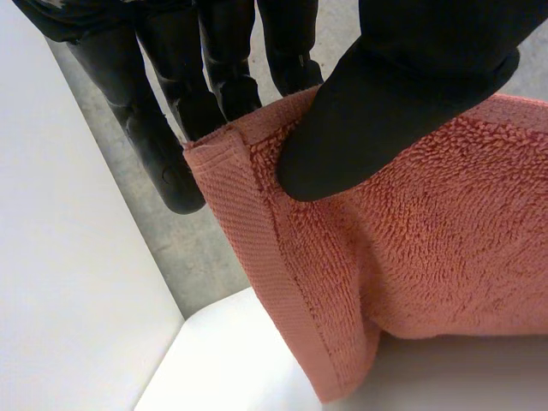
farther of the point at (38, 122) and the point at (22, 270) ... point at (38, 122)
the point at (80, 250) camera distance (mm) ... 438
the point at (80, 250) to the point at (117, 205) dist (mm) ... 157
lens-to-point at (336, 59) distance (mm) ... 598
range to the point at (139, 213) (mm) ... 629
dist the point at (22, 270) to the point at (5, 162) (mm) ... 133
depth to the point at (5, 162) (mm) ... 381
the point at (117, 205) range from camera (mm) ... 581
